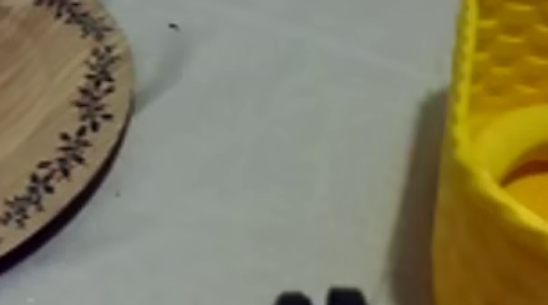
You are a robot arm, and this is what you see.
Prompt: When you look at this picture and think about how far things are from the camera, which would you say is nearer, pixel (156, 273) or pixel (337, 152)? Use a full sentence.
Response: Of pixel (156, 273) and pixel (337, 152), the lower depth value goes to pixel (156, 273).

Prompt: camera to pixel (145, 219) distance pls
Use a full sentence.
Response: In this image, the depth of pixel (145, 219) is roughly 13.7 inches.

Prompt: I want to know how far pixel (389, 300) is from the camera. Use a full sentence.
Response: The camera sees pixel (389, 300) at a depth of 13.1 inches.

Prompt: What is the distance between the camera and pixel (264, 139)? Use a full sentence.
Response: Pixel (264, 139) lies at roughly 15.8 inches from the camera.

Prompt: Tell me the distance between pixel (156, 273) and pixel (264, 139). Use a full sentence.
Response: Pixel (156, 273) and pixel (264, 139) sit about 4.3 inches from each other.

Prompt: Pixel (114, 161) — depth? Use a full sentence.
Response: The distance from the camera to pixel (114, 161) is 14.7 inches.

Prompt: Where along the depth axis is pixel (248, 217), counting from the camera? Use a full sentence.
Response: Measured from the camera, pixel (248, 217) is 14.1 inches away.

